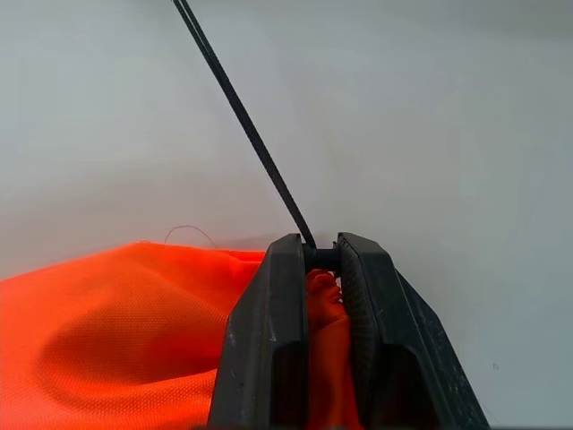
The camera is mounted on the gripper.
(1) Looking at this photo, what's the depth of the spot at (155, 227)?
A. 15cm B. 21cm C. 10cm D. 30cm
Solution: C
(2) What is the true 3D distance from the spot at (155, 227) to the spot at (211, 296)?
A. 5cm B. 3cm
Solution: B
(3) What is the distance between the camera and the spot at (107, 313)?
A. 12cm B. 31cm C. 8cm D. 20cm
Solution: C
(4) How far is the spot at (138, 252) from the spot at (69, 378)?
Solution: 3cm
